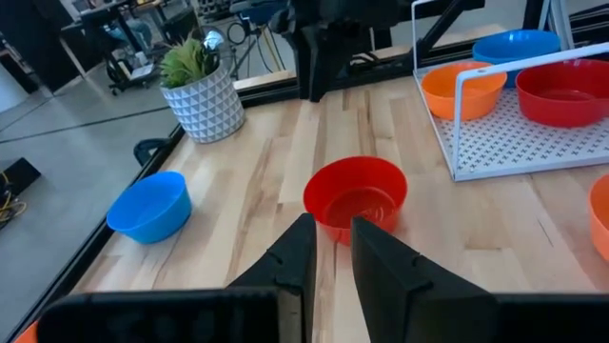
Is it the point at 114,133 or the point at 473,255 that's farther from the camera?
Answer: The point at 114,133
0.3 m — is the point at 232,188 closer than that to the camera? Answer yes or no.
Answer: No
Looking at this photo, what's the depth of the point at 84,119, in meters?
Answer: Approximately 3.84 m
From where the camera sits, does the point at 33,237 lie nearer than the point at 26,112? Answer yes or no.
Answer: Yes
Estimate how far from the lens the point at 485,94 is. Give it in meters.
Answer: Approximately 0.43 m
For the log: distance between the point at 473,255 and the point at 485,94, in meters?
Answer: Approximately 0.25 m
